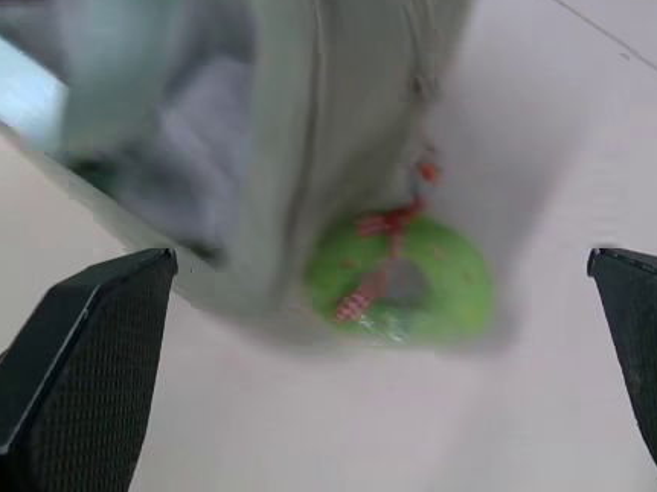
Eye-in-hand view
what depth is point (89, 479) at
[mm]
68 mm.
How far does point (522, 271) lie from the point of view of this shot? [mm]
Close to 263 mm.
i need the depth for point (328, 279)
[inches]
Looks like 9.3 in.
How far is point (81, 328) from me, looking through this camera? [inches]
The depth is 2.7 in.
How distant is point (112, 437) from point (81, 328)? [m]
0.015 m
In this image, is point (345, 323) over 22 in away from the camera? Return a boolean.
False
